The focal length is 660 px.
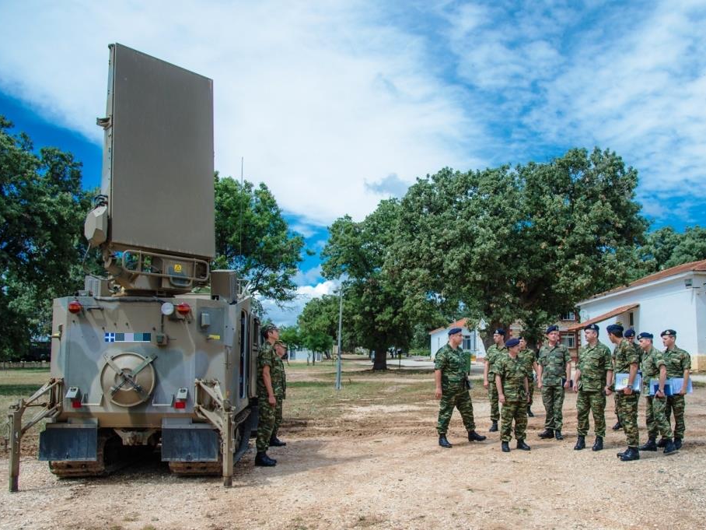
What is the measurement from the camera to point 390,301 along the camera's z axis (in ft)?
142

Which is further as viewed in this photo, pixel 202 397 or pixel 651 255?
pixel 651 255

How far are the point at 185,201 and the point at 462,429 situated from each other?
7.16m

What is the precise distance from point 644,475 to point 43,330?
2160 inches

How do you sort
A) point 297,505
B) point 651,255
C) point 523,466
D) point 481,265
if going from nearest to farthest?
point 297,505
point 523,466
point 481,265
point 651,255

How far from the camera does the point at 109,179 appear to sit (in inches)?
306

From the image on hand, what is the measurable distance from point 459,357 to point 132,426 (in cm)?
512

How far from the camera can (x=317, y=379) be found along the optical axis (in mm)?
35478

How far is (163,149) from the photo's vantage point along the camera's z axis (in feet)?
27.0

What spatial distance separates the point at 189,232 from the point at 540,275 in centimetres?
1797

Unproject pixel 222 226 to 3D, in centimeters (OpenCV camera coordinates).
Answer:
(-639, -187, 3236)

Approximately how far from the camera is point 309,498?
23.8 ft

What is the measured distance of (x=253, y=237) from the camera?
33.3 metres

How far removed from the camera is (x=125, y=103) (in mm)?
7911

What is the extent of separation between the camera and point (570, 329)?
40237mm

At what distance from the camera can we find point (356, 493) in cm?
742

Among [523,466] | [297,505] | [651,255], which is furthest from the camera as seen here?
[651,255]

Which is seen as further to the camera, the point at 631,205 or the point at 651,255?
the point at 651,255

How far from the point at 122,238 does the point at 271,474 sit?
355cm

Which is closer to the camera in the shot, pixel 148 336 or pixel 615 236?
pixel 148 336

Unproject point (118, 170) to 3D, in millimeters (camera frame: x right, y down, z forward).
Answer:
(-2780, -1116, 7808)

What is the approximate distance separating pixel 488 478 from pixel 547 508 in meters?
1.44

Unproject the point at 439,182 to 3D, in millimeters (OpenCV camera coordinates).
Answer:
(3426, -3259, 26203)
